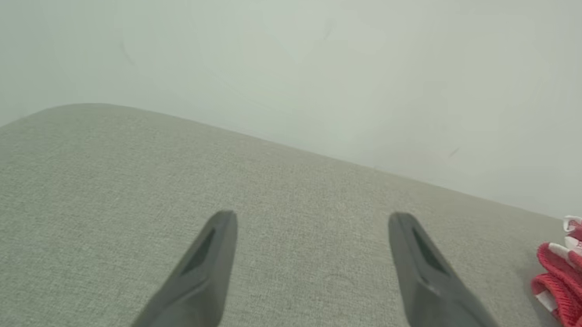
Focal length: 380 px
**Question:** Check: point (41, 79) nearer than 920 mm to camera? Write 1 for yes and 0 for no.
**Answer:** 1

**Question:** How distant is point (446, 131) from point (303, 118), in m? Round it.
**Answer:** 0.25 m.

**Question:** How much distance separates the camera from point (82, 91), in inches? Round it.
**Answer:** 27 in.

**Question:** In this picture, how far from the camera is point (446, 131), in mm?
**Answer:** 657 mm.

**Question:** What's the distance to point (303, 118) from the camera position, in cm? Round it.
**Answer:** 67 cm.

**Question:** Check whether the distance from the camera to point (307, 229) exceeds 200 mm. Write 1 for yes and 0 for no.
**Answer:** 1

